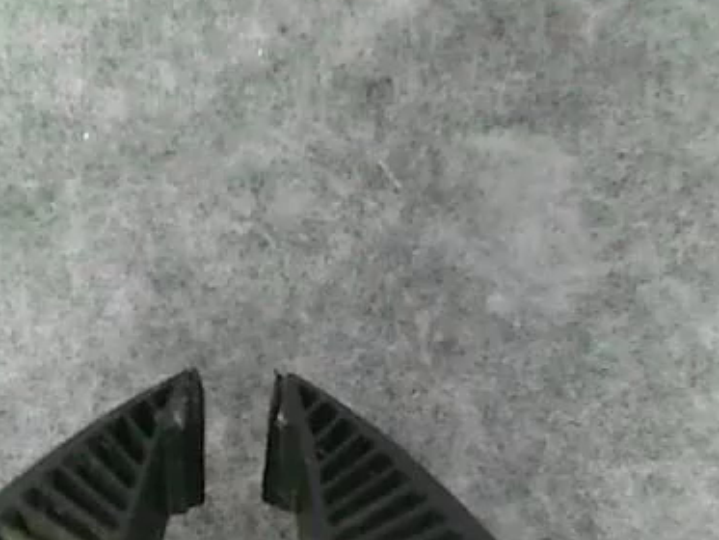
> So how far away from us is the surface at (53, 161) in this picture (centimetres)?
Approximately 13.3 cm.
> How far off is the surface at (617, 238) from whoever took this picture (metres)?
Looks like 0.149 m.
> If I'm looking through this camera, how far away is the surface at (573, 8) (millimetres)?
Maybe 151 mm.
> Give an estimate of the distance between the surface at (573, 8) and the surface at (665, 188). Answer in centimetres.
Roughly 3.4 cm.
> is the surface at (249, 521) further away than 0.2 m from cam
no
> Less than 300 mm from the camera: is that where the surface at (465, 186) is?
yes
